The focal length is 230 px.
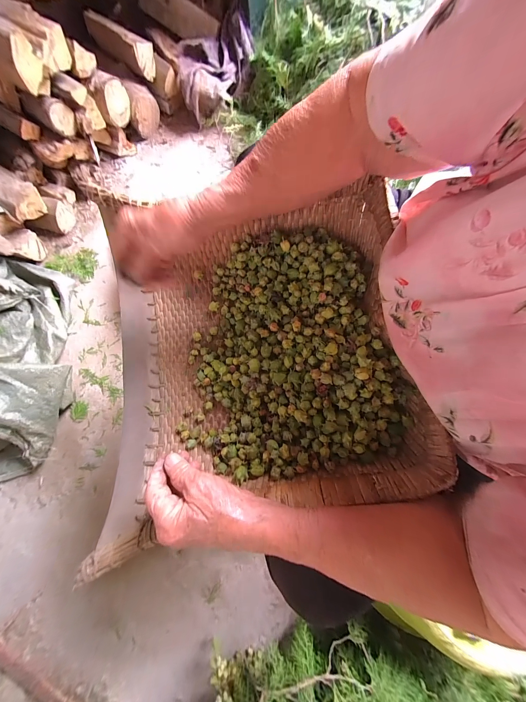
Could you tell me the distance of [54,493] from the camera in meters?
0.626

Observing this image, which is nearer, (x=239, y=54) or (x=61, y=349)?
(x=61, y=349)

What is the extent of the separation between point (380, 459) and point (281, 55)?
4.104 feet

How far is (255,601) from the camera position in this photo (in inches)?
24.59

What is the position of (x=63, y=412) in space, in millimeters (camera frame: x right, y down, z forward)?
(-572, 176, 670)

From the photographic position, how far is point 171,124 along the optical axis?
2.793 ft

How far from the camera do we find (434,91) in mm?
167

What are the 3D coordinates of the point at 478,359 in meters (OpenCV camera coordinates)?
(0.185, 0.007, 0.200)

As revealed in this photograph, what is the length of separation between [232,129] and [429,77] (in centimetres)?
88.8

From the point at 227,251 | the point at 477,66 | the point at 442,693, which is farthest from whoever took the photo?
the point at 442,693

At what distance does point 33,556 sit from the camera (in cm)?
59.3

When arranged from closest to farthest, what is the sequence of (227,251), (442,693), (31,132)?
(227,251) → (442,693) → (31,132)

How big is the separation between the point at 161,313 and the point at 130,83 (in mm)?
889

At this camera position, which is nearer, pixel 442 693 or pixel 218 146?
pixel 442 693

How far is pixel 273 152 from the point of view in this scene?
9.19 inches

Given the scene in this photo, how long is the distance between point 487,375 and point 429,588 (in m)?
0.181

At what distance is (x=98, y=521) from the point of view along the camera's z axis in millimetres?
601

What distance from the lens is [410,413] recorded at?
29.7cm

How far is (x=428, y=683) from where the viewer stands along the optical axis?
48.4cm

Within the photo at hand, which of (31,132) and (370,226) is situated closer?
(370,226)

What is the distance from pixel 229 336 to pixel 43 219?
0.834 meters

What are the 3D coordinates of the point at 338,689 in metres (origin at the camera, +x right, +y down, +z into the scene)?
(0.146, 0.657, 0.455)

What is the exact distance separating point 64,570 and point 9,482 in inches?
10.69
